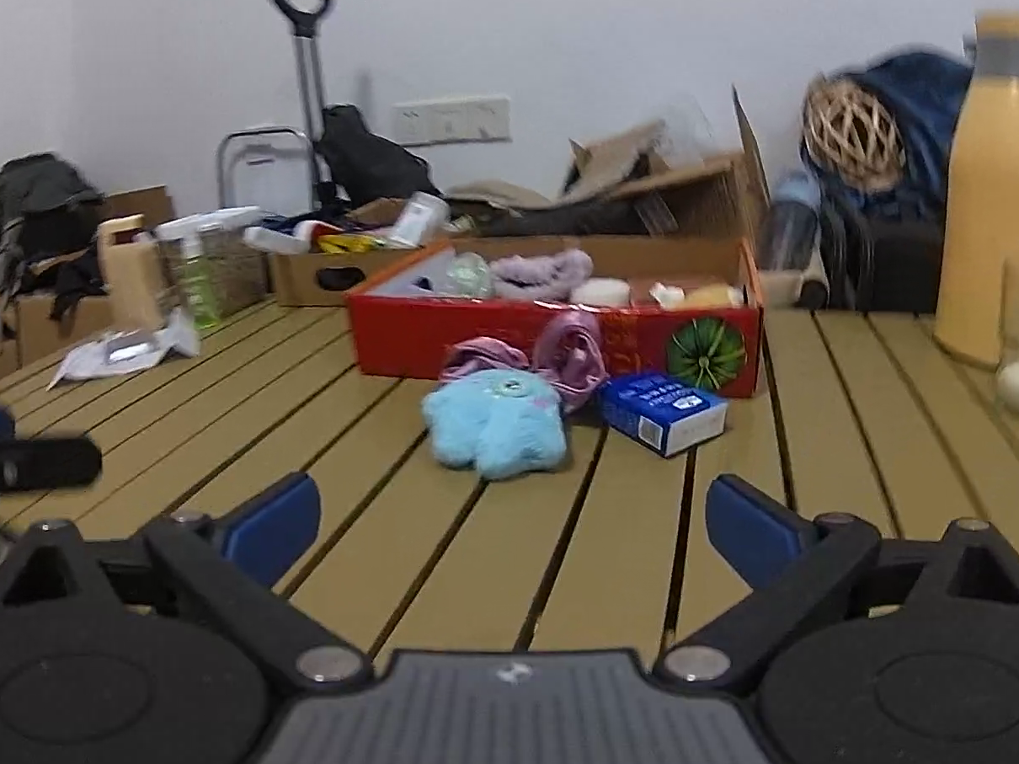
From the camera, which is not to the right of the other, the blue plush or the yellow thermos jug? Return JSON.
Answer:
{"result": "the blue plush"}
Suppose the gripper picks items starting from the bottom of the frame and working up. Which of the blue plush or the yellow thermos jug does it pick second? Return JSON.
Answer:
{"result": "the yellow thermos jug"}
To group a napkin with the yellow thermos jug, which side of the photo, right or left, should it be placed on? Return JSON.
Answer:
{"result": "right"}
